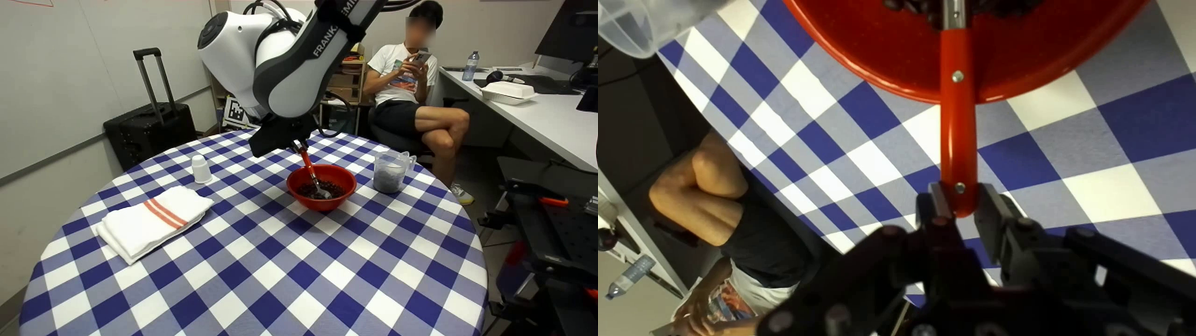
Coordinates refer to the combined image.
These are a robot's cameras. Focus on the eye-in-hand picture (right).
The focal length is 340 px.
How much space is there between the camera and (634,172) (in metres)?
2.159

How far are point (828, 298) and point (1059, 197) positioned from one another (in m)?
0.202

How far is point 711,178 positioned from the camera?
1031mm

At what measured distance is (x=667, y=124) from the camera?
220.8 centimetres

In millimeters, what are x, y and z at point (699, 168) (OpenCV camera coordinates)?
(-586, 1, 1019)

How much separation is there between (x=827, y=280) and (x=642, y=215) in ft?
5.466

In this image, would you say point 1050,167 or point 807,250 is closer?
point 1050,167

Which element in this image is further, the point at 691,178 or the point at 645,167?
the point at 645,167

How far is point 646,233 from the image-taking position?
133.0 centimetres

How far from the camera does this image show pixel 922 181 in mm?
300

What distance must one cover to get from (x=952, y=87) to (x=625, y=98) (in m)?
2.303

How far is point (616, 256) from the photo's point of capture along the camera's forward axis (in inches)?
73.61

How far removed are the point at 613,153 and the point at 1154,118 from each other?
248.2cm

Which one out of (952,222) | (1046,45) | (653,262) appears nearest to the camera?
(952,222)

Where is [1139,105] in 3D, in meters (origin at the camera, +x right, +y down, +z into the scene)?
(0.126, -0.032, 0.177)

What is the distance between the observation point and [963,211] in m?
0.159

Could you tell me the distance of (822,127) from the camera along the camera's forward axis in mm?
315
